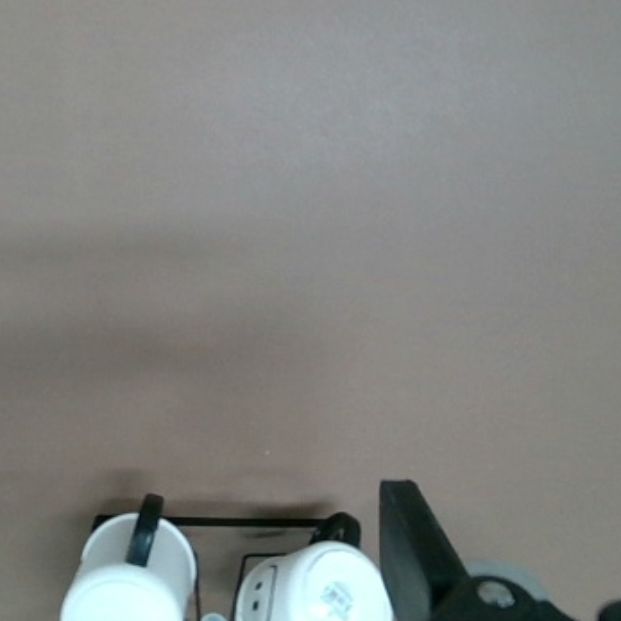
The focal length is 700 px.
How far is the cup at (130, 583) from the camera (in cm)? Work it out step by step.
Real size: about 8.5 cm
Endpoints: (77, 572), (188, 597)
Size in pixels = sqrt((188 - 77)^2 + (597 - 572)^2) = 114 px
Depth = focal length * real size / size in pixels = 700 * 8.5 / 114 = 52.2 cm
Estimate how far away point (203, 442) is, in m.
0.624
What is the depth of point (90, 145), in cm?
59.3
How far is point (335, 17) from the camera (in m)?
0.574
